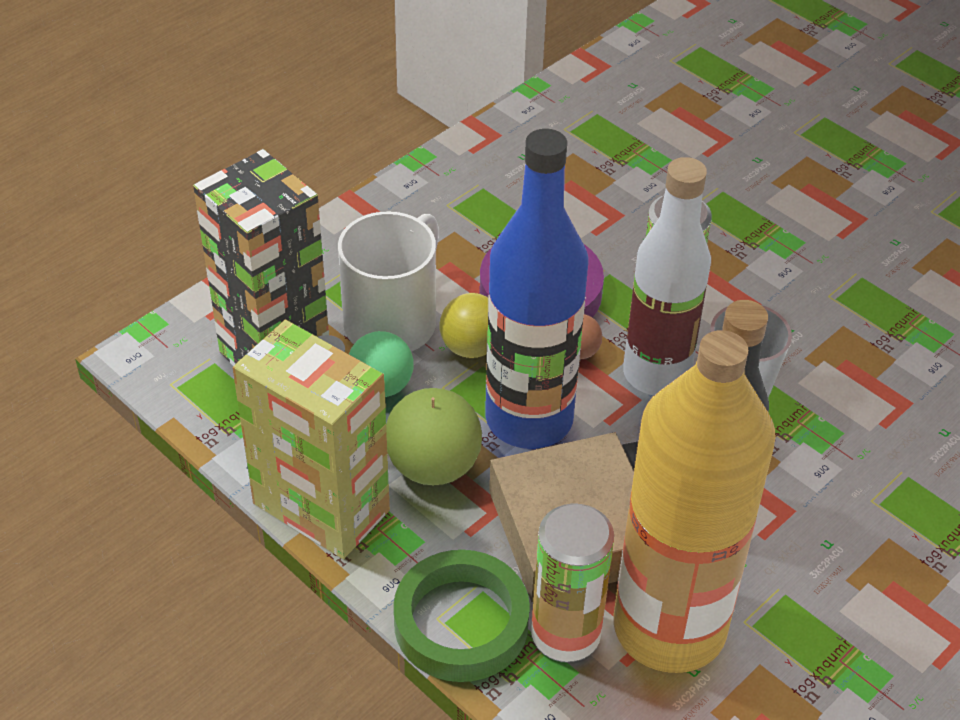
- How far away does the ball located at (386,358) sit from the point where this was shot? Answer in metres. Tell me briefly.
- Roughly 1.31 metres.
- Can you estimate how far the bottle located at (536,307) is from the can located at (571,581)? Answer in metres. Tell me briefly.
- That's roughly 0.22 metres.
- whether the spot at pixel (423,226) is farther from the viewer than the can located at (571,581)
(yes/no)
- Yes
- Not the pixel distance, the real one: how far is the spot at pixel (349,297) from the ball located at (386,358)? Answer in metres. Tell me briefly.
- Somewhere around 0.07 metres.
